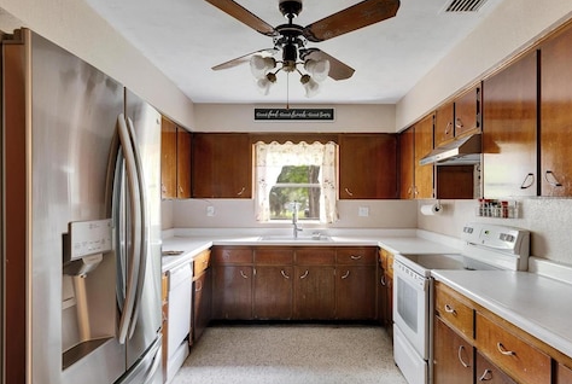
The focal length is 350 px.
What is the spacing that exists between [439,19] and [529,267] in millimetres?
1511

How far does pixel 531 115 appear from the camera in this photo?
1.58 m

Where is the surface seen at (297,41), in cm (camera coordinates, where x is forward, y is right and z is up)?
(191, 7, 81)

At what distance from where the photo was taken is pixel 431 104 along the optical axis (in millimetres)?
2803

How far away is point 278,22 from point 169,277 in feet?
5.77

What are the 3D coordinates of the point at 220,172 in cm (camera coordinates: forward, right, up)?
(390, -71, 21)

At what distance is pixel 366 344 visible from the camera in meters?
3.00

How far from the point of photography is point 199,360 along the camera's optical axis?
9.09 feet

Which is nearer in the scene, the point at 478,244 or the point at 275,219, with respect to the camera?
the point at 478,244

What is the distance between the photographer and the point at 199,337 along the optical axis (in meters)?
3.17

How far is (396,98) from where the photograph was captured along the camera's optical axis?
11.9ft

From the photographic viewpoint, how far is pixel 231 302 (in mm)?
3464

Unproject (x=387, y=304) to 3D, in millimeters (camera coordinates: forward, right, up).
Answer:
(3134, 928, -1024)

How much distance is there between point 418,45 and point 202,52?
1481mm

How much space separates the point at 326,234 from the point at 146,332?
2.81 metres

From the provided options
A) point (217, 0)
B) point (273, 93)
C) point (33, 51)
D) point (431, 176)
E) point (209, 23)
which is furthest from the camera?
point (273, 93)

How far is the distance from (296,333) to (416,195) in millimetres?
1720

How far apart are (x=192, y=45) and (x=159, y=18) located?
0.37 metres

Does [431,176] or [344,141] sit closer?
[431,176]

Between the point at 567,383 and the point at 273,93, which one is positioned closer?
the point at 567,383

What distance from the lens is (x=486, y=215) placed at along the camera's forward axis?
2523 millimetres

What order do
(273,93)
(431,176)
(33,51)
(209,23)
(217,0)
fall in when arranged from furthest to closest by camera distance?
(273,93) > (431,176) > (209,23) > (217,0) > (33,51)

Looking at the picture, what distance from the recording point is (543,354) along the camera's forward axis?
110 centimetres
